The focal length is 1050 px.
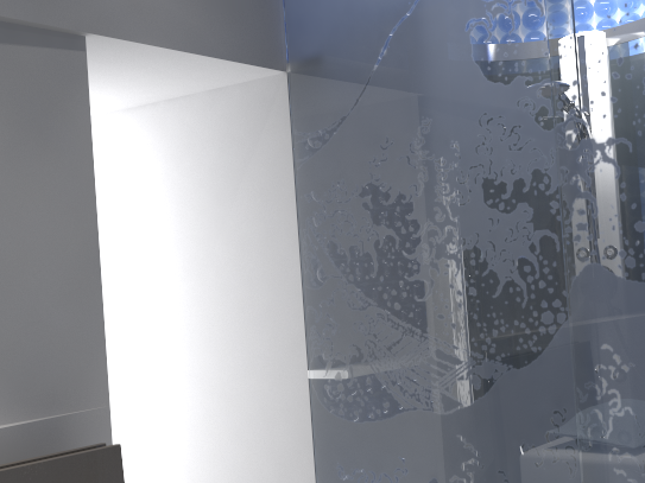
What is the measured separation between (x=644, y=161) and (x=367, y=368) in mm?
1186

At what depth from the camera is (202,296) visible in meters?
4.16

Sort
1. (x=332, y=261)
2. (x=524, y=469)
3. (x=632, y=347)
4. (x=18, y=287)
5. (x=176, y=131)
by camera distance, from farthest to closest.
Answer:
(x=176, y=131)
(x=332, y=261)
(x=524, y=469)
(x=632, y=347)
(x=18, y=287)

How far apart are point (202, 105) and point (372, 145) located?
2.76 feet

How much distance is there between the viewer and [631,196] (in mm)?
3080

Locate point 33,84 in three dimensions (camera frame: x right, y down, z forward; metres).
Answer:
(-0.81, -0.44, 2.95)

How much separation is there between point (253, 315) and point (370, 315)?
551mm

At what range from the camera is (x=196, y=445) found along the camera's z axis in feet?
13.8

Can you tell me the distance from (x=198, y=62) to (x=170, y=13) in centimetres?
25

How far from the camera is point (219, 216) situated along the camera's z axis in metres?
4.10

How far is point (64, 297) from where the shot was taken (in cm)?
298

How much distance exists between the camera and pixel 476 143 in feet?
11.2

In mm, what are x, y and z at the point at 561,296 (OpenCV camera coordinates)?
(727, 167, 3237)

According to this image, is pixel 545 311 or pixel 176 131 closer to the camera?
pixel 545 311

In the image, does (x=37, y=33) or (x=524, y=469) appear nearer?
(x=37, y=33)

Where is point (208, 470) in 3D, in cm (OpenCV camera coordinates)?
(-45, 91, 415)

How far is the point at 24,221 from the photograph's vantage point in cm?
289

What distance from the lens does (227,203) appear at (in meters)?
4.07

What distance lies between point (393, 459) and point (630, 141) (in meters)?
1.33

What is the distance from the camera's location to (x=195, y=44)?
3.48 metres

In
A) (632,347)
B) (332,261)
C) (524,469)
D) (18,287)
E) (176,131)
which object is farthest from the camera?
(176,131)

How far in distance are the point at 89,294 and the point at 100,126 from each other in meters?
1.61

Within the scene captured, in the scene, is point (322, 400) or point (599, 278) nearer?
point (599, 278)
